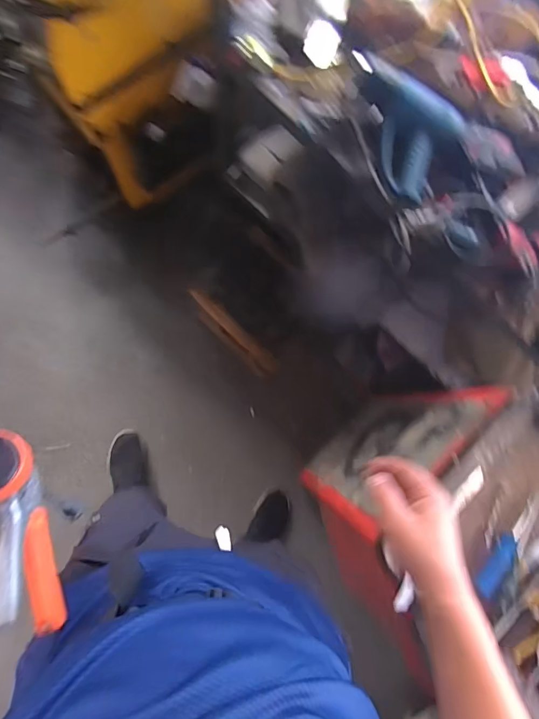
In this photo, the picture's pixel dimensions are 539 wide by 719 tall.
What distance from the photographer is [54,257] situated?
1356 millimetres

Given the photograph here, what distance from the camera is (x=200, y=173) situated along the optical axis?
1.28m

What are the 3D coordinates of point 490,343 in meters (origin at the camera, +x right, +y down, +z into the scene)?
(0.648, -0.047, 1.179)

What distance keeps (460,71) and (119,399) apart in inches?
50.85

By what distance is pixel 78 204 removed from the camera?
52.71 inches

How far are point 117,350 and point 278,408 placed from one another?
59.9 cm

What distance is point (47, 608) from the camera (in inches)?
15.94

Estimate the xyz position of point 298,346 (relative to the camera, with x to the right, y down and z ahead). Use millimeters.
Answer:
(103, -44, 1408)

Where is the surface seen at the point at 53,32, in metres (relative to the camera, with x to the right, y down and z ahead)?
(-0.382, -0.576, 0.708)

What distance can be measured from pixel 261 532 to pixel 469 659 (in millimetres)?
986

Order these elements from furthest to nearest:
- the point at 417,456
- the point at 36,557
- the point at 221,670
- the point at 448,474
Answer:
1. the point at 417,456
2. the point at 448,474
3. the point at 36,557
4. the point at 221,670

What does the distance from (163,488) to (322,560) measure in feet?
1.82

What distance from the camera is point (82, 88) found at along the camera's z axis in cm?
83.0

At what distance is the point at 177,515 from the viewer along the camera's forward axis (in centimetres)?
130.8

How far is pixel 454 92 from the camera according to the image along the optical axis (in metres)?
0.81

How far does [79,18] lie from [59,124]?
64.5 centimetres

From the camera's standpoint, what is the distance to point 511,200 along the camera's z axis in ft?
2.67

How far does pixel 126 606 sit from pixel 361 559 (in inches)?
34.65

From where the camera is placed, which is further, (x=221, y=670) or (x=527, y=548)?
(x=527, y=548)

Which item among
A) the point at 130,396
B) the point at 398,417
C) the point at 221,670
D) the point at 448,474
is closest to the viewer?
the point at 221,670

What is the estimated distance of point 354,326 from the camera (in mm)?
1242

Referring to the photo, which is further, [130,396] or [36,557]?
[130,396]

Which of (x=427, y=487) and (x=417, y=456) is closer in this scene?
(x=427, y=487)
